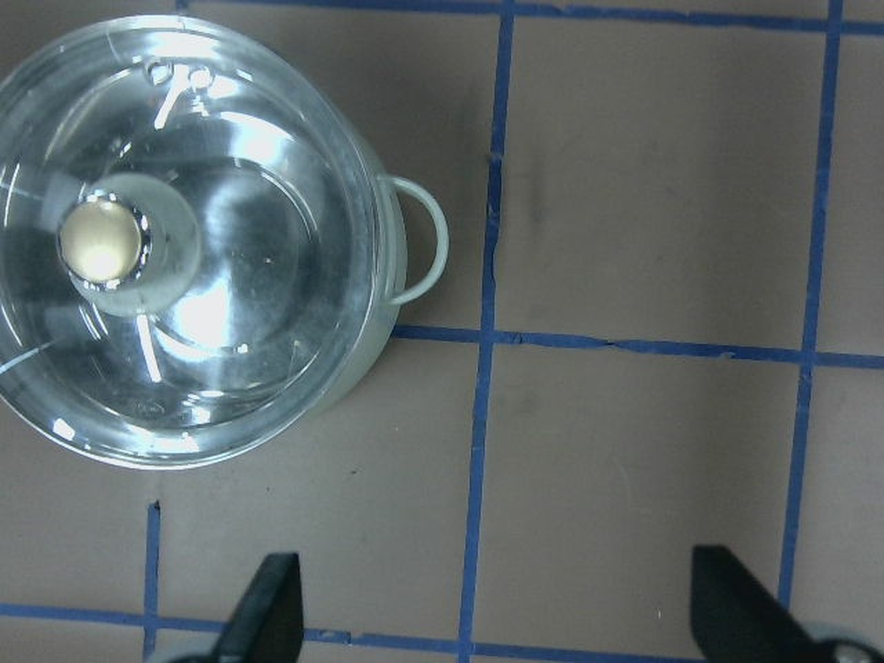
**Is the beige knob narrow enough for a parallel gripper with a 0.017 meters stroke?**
No

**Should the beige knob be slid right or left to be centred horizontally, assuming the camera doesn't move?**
Right

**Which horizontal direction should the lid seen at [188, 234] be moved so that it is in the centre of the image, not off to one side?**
Right

